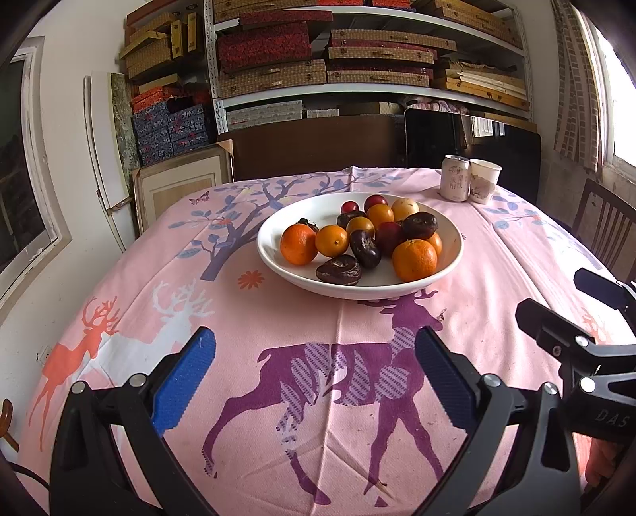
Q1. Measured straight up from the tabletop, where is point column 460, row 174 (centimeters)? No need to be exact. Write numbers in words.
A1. Six centimetres.

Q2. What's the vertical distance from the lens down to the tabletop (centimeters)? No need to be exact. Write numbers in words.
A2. Seventeen centimetres.

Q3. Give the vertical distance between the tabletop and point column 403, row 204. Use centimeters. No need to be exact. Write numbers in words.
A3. Four centimetres.

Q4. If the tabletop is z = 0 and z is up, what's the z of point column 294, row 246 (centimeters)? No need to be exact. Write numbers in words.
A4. Four centimetres.

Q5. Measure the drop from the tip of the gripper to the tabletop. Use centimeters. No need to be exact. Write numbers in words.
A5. Seven centimetres.

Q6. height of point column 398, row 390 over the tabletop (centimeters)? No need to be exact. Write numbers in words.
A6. Zero centimetres.

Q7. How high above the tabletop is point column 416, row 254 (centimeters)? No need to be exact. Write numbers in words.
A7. Five centimetres.

